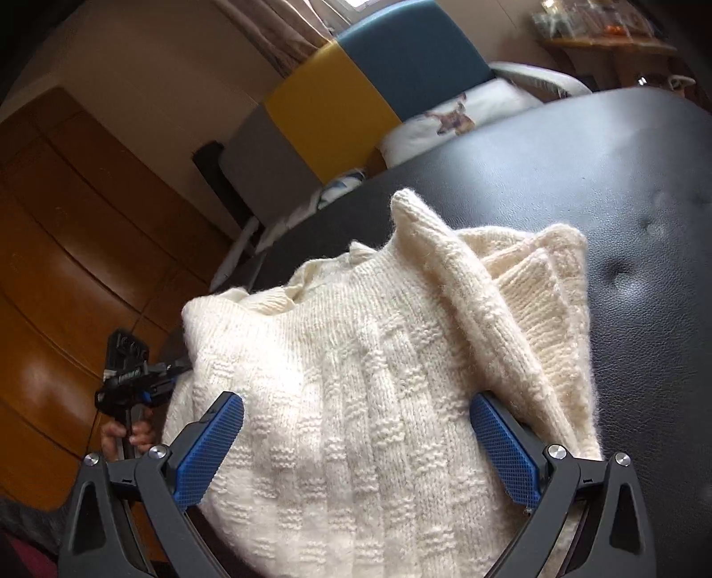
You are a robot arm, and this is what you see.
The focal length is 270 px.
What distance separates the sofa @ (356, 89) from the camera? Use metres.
0.669
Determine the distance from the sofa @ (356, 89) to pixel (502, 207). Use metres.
0.784
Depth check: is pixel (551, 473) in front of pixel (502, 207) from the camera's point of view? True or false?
true
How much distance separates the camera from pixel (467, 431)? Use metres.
0.100
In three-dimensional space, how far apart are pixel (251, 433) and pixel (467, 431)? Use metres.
0.111
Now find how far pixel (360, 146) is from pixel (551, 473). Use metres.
0.971
